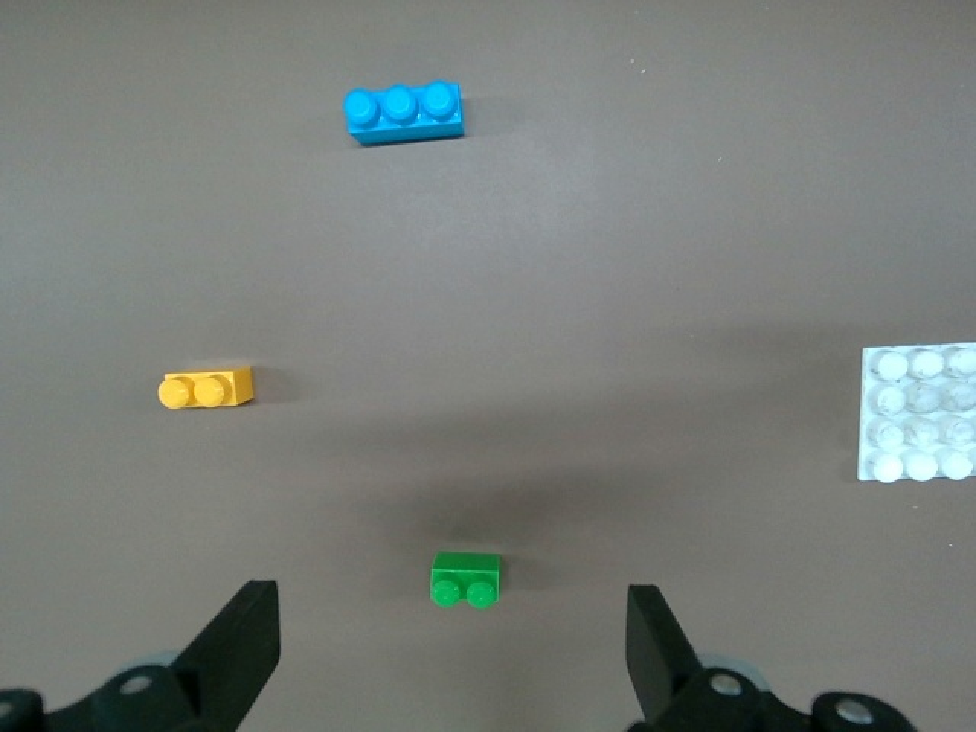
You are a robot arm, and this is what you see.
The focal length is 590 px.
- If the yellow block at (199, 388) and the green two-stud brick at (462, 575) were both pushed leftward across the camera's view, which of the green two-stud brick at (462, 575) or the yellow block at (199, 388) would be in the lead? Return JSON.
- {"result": "the yellow block"}
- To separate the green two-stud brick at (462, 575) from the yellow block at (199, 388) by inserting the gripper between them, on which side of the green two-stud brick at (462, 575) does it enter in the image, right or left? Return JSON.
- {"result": "left"}
